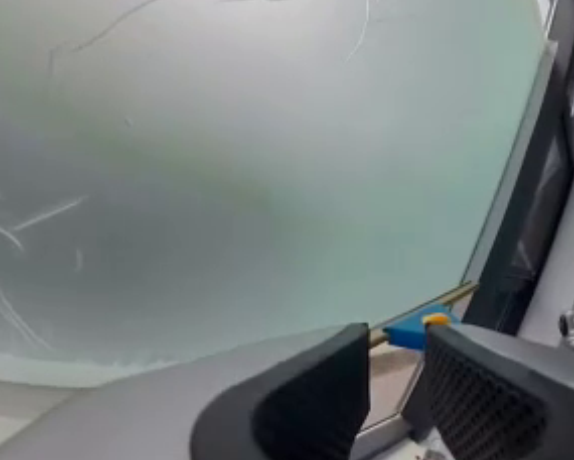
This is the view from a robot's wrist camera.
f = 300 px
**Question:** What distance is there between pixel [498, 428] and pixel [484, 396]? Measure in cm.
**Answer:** 0.9 cm.

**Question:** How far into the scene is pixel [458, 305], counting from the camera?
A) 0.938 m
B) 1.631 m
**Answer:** A

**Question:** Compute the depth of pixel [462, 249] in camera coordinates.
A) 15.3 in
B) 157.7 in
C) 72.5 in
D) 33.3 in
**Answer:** D

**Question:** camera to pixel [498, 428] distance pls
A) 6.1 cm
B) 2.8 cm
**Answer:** A

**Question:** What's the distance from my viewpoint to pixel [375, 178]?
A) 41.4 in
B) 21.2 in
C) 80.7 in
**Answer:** B

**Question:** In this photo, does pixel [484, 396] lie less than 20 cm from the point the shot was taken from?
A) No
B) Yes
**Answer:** B

